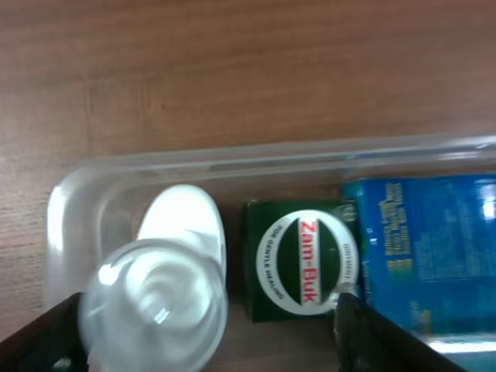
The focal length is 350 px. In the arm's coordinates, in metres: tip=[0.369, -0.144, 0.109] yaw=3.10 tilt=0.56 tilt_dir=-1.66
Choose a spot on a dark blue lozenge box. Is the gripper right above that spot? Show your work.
Dark blue lozenge box: pixel (437, 288)
Where the gripper would land: (209, 263)
Offset right in the image ~ 0.119 m
Offset up in the image ~ -0.009 m
Image right, in the arm's axes = (cos(yaw), sin(yaw)) = (cos(3.10), sin(3.10)) = (-0.999, 0.042)
Image up, in the arm's axes = (-sin(yaw), cos(yaw)) = (-0.042, -0.999)
Move = offset right * image right + offset up * image up = 0.119 * (-0.999, 0.042) + (-0.009) * (-0.042, -0.999) = (-0.119, 0.014) m
New position = tip + move = (0.369, -0.144) + (-0.119, 0.014) = (0.250, -0.130) m
Length of the move = sqrt((-0.119)**2 + 0.014**2) = 0.120 m
Lined up (within 0.02 m)? 0.120 >= 0.02, so no
